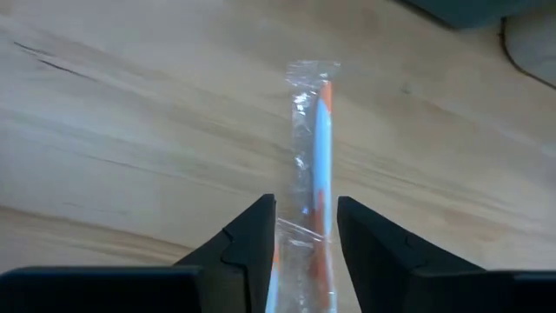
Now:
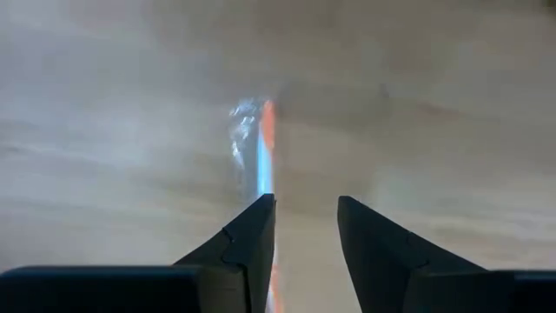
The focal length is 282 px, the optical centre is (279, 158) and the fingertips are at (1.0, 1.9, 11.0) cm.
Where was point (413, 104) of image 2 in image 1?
[424, 102]
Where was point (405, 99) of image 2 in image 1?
[418, 97]
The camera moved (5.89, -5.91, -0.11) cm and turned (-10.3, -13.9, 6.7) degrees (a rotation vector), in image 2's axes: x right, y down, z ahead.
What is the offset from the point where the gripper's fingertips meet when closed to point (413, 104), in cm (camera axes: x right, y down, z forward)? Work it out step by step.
Same point in image 1: (424, 102)
Lens distortion: small
Corrected for the turn = (424, 102) rotated by (10.3, 13.9, -6.7) degrees = (526, 4)
Parallax in x = 526 - 413 = 113 px
Pixels from centre = 526 - 279 = 247 px
Depth = (focal length * move right - pixels from centre * move ahead) / parallax = (282 * 5.89 - 247 * (-0.11)) / 113 = (1660.98 - (-27.17)) / 113 = 1688.15 / 113 = 14.9 cm
Right of the camera = (x - centre x) * depth / focal length = (413 - 279) * 14.9 / 282 = 7.1 cm
Down from the camera = (y - centre y) * depth / focal length = (104 - 158) * 14.9 / 282 = -2.9 cm
Offset = (right, down, depth) - fingertips = (7.1, -2.9, 14.9) - (1.0, 1.9, 11.0) = (6.1, -4.8, 3.9) cm
Between the fingers? no
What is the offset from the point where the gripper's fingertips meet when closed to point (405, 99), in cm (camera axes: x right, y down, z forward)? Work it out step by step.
Same point in image 1: (418, 97)
Lens distortion: small
Corrected for the turn = (418, 97) rotated by (10.3, 13.9, -6.7) degrees = (517, -1)
Parallax in x = 517 - 405 = 112 px
Pixels from centre = 517 - 279 = 238 px
Depth = (focal length * move right - pixels from centre * move ahead) / parallax = (282 * 5.89 - 238 * (-0.11)) / 112 = (1660.98 - (-26.18)) / 112 = 1687.16 / 112 = 15.1 cm
Right of the camera = (x - centre x) * depth / focal length = (405 - 279) * 15.1 / 282 = 6.7 cm
Down from the camera = (y - centre y) * depth / focal length = (99 - 158) * 15.1 / 282 = -3.2 cm
Offset = (right, down, depth) - fingertips = (6.7, -3.2, 15.1) - (1.0, 1.9, 11.0) = (5.7, -5.1, 4.1) cm
Between the fingers? no
